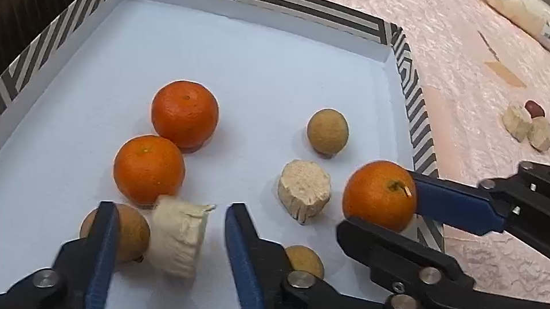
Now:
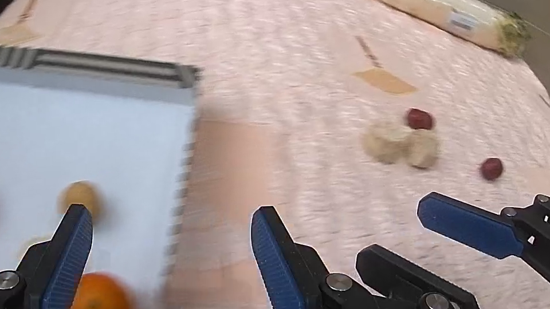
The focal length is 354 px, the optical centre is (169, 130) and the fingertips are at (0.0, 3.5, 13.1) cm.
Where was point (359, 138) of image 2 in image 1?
[498, 116]
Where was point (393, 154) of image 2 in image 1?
[523, 133]
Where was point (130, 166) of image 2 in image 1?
[349, 105]
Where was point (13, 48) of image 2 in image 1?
out of view
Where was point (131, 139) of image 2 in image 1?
[342, 81]
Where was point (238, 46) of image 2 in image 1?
[398, 19]
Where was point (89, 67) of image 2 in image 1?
[297, 7]
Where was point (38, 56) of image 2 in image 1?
out of view
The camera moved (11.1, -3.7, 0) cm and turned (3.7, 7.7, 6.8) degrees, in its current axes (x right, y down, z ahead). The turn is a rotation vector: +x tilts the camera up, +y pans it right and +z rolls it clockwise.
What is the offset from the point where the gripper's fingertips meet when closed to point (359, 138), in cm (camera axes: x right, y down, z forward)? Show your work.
In image 1: (498, 116)
Lens distortion: too large to triangulate
Depth ≈ 25.2 cm
Right of the camera ≈ 15.1 cm
Down from the camera ≈ 0.6 cm
From the fingertips = (right, down, depth) − fingertips = (15.1, 0.6, 25.2) − (0.0, 3.5, 13.1) = (15.1, -2.9, 12.1) cm
Between the fingers? no
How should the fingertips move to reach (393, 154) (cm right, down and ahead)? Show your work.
In image 1: (523, 133)
Lens distortion: too large to triangulate
Depth ≈ 23.0 cm
Right of the camera ≈ 17.1 cm
Down from the camera ≈ 1.8 cm
From the fingertips = (right, down, depth) − fingertips = (17.1, 1.8, 23.0) − (0.0, 3.5, 13.1) = (17.1, -1.7, 9.9) cm
Between the fingers? no
